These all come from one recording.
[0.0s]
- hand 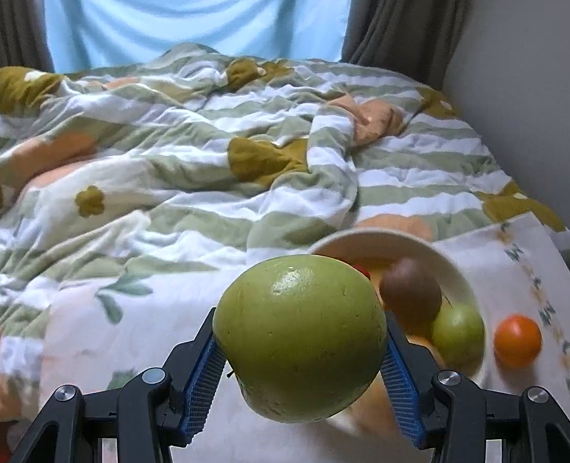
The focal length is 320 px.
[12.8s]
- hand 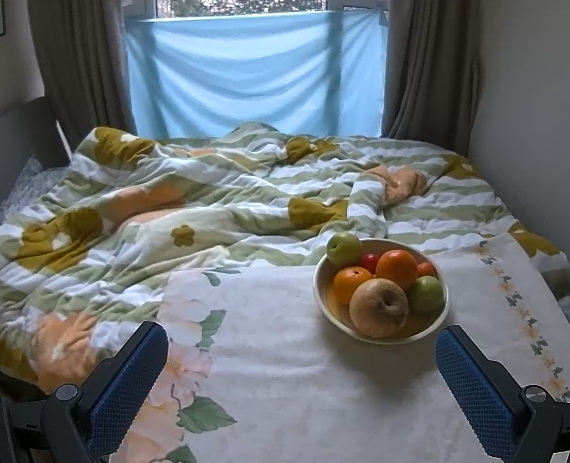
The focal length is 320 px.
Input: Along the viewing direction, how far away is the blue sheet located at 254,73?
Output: 1.436 m
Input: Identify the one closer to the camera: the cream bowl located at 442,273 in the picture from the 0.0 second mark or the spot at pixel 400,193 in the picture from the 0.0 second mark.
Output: The cream bowl located at 442,273 in the picture from the 0.0 second mark
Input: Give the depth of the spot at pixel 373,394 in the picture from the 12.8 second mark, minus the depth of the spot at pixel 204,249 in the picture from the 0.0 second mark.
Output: -0.184 m
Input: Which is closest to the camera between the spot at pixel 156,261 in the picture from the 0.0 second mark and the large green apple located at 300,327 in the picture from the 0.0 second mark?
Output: The large green apple located at 300,327 in the picture from the 0.0 second mark
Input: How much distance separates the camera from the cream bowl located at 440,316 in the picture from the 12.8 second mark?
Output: 0.375 m
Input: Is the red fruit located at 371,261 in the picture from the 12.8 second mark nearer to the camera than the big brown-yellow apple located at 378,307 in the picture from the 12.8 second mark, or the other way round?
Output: The big brown-yellow apple
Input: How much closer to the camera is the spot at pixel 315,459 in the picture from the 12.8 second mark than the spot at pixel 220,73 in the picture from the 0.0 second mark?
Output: 0.631 m
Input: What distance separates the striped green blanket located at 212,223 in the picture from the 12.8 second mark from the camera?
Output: 0.859 m
